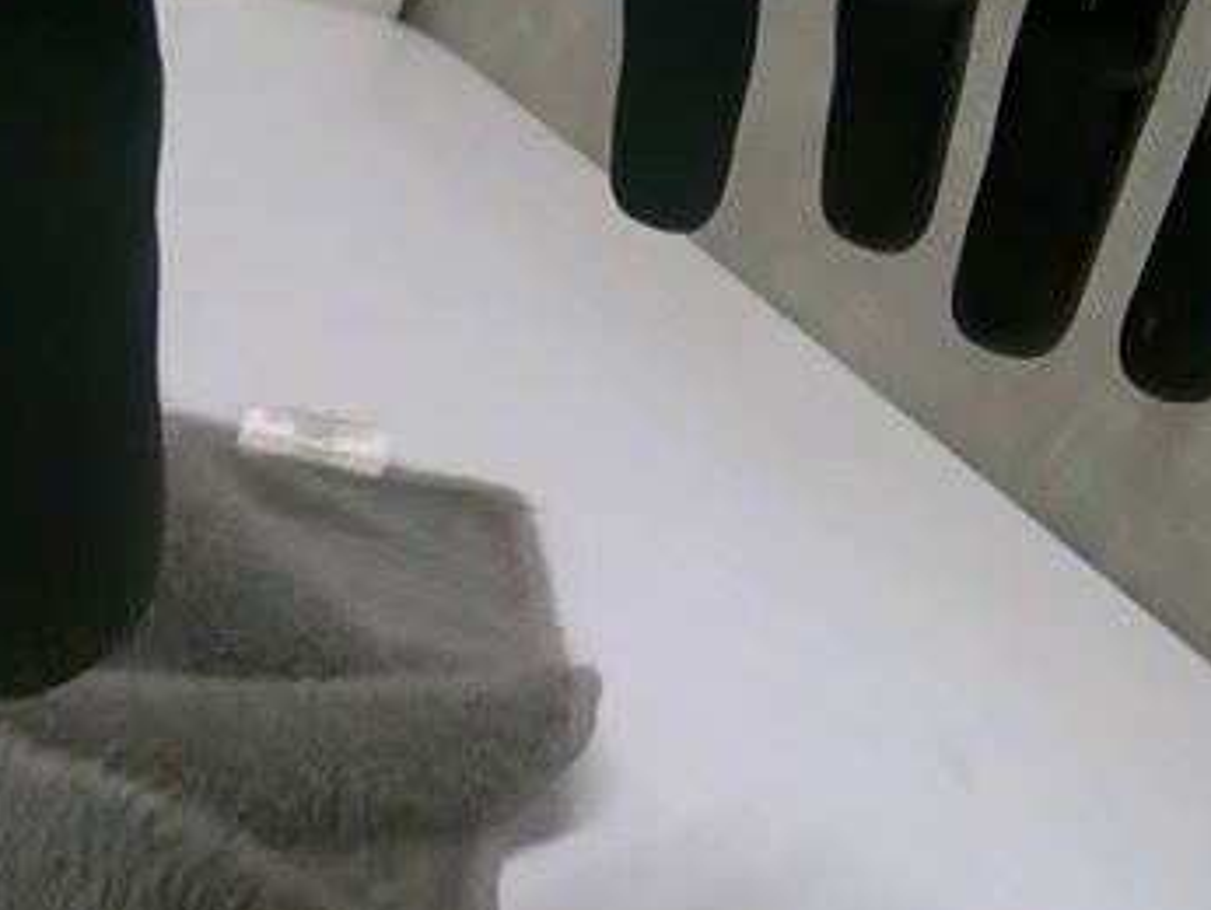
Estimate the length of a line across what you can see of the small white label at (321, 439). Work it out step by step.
True span: about 5.2 cm
Opposite edges: (238, 421), (392, 455)
Apparent span = sqrt((392 - 238)^2 + (455 - 421)^2) = 158 px
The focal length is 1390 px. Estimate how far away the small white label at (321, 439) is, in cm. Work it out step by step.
Distance = focal length * true span / apparent span = 1390 * 5.2 / 158 = 45.7 cm
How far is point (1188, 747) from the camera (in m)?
0.583
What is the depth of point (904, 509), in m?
0.652
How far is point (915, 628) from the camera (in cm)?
55.5
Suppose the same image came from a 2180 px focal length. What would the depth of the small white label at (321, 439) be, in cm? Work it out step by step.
Distance = focal length * true span / apparent span = 2180 * 5.2 / 158 = 71.7 cm
